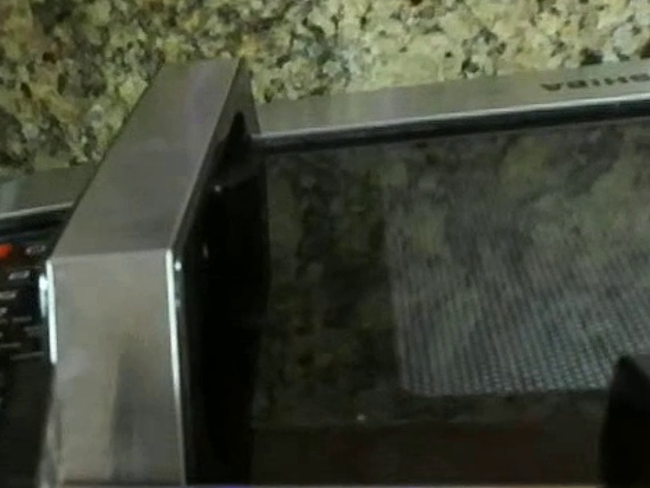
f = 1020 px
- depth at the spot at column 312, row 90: 41.7 cm
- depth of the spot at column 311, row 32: 40.8 cm
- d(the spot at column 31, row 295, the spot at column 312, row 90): 16.4 cm
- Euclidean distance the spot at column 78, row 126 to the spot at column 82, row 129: 0.2 cm
